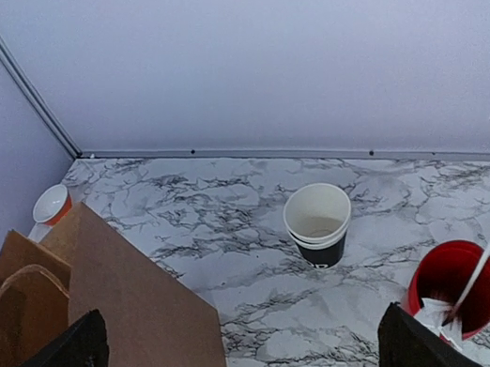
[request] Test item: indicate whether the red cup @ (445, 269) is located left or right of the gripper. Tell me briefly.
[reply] right
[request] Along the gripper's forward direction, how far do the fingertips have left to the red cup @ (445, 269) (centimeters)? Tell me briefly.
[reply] Something like 18 centimetres.
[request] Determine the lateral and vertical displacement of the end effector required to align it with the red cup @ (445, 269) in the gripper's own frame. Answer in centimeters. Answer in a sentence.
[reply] The gripper should go 25 centimetres right and 17 centimetres down.
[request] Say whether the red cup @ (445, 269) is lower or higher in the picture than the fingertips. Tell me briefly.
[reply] The red cup @ (445, 269) is higher in the picture.
